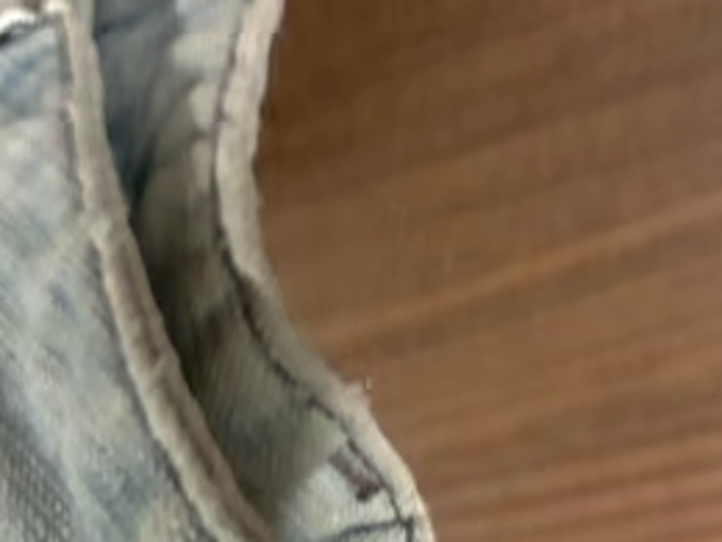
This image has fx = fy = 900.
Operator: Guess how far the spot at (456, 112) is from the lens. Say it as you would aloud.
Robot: Twenty-one centimetres.
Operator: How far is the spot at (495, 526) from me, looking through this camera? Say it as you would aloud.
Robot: Twenty-two centimetres.
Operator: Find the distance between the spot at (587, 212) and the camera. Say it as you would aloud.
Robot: Twenty-one centimetres.
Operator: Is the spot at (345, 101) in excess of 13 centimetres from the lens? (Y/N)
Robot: Y.
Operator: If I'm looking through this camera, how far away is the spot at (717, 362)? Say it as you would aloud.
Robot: Twenty-one centimetres.
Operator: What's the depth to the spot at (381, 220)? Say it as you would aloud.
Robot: Twenty-one centimetres.
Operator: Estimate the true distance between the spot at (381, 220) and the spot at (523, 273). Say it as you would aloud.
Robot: Three centimetres.
